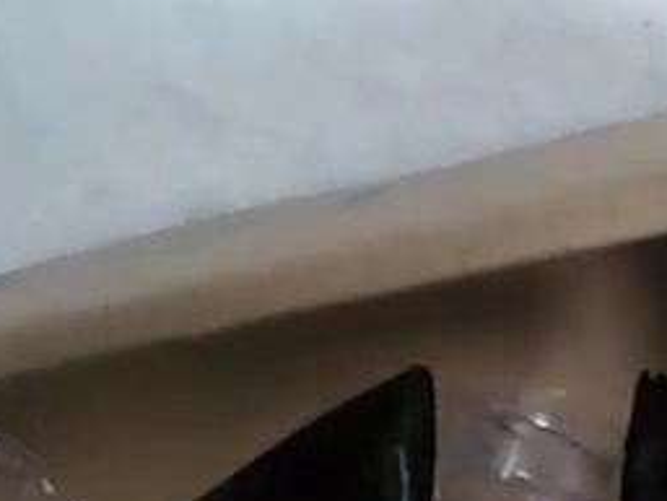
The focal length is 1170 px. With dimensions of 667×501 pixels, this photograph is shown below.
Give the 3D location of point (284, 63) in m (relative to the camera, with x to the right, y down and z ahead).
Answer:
(-0.006, -0.023, 0.149)

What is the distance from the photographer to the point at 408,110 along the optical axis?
146 mm

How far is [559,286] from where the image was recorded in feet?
0.493

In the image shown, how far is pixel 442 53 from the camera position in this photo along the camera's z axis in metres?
0.143

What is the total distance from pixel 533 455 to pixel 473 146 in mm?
44

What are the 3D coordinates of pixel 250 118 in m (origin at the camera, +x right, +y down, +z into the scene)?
(-0.010, -0.017, 0.153)

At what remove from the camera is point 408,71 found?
14.5 centimetres

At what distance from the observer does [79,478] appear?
18.0 centimetres

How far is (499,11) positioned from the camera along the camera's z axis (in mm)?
140

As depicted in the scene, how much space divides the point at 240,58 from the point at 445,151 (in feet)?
0.093

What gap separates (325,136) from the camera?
0.493ft

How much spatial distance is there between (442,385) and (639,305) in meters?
0.029

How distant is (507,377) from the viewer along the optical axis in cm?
15.6

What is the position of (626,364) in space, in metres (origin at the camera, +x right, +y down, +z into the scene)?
(0.038, 0.015, 0.150)

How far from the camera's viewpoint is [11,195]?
16.7cm
